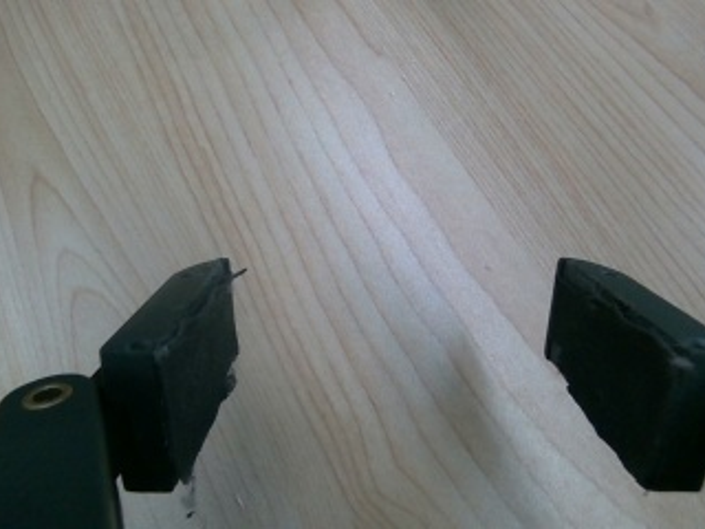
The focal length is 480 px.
Taking depth into account, what's the distance between the surface at column 278, row 228 and the surface at column 655, row 71? Tell me briefly.

About 14.7 centimetres apart.

Could you estimate how far the surface at column 562, row 45 is from the camera? Tell me briefly.

17.6 centimetres from the camera.

I want to know how far the surface at column 598, row 499 is from the camera. Tell me briefly.

I'd say 13.4 centimetres.

If I'm looking through this camera, how far away is the surface at column 556, row 481? Tell me briefly.

The surface at column 556, row 481 sits about 13.6 centimetres away.

Compute the depth of the surface at column 278, row 228 in camera coordinates. Tell me briefly.

15.9 centimetres from the camera.

Estimate the camera's range to the surface at column 673, row 389. Tell me briefly.

About 6.7 centimetres.

